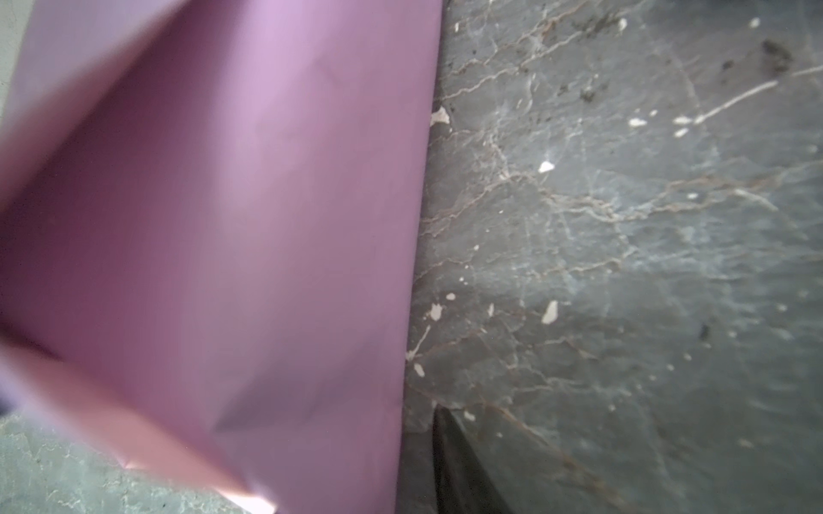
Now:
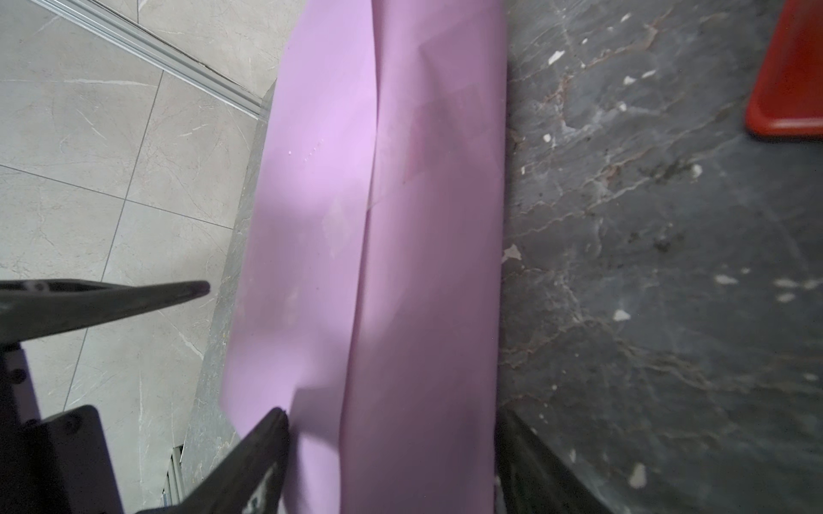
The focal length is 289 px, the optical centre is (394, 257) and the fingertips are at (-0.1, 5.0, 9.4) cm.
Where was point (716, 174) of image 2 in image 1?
[638, 27]
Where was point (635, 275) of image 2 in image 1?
[562, 126]
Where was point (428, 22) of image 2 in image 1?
out of view
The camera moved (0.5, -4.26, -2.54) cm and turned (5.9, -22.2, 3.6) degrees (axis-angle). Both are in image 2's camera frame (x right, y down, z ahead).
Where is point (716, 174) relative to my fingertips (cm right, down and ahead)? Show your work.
In image 1: (638, 27)
Lens distortion: small
With the camera's turn undone = (638, 27) rotated by (-5.9, 22.2, -3.6) degrees = (863, -64)
Shift in y = -64 − 174 = -238 px
Pixels from centre = -64 − 257 = -321 px
Depth = (focal length × move down − pixels from centre × move ahead) / shift = (289 × (-4.26) − (-321) × (-2.54)) / (-238) = (-1231.14 − 815.34) / (-238) = -2046.48 / (-238) = 8.6 cm
Right of the camera ≈ 9.6 cm
Down from the camera ≈ -2.3 cm
Offset = (right, down, depth) − fingertips = (9.6, -2.3, 8.6) − (-0.1, 5.0, 9.4) = (9.7, -7.3, -0.8) cm
Between the fingers? no
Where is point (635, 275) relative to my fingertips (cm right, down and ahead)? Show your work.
In image 1: (562, 126)
Lens distortion: small
With the camera's turn undone = (562, 126) rotated by (-5.9, 22.2, -3.6) degrees = (738, 100)
Shift in y = 100 − 275 = -175 px
Pixels from centre = 100 − 257 = -157 px
Depth = (focal length × move down − pixels from centre × move ahead) / shift = (289 × (-4.26) − (-157) × (-2.54)) / (-175) = (-1231.14 − 398.78) / (-175) = -1629.92 / (-175) = 9.3 cm
Right of the camera = (x − centre x) × depth / focal length = (635 − 394) × 9.3 / 289 = 7.8 cm
Down from the camera = (y − centre y) × depth / focal length = (275 − 257) × 9.3 / 289 = 0.6 cm
Offset = (right, down, depth) − fingertips = (7.8, 0.6, 9.3) − (-0.1, 5.0, 9.4) = (7.9, -4.4, -0.1) cm
Between the fingers? no
